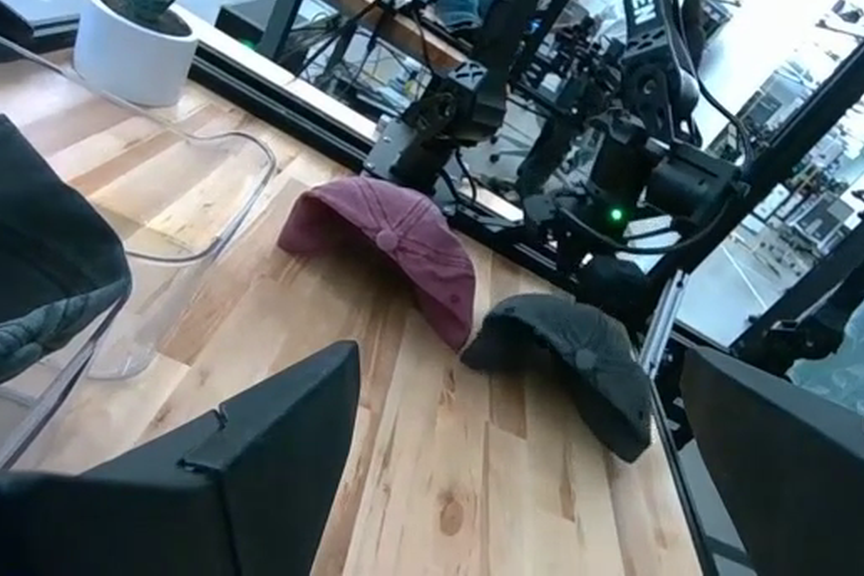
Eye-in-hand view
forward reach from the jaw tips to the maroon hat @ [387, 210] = 35 cm.
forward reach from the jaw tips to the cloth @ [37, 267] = 12 cm.
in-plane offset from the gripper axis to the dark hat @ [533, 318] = Right: 3 cm and down: 14 cm.
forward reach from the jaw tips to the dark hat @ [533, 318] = 35 cm.
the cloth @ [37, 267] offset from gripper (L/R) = Left: 20 cm.
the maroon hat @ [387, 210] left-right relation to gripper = Left.
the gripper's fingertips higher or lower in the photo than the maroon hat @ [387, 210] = Lower.
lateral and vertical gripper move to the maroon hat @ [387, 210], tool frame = Left: 9 cm and down: 4 cm.
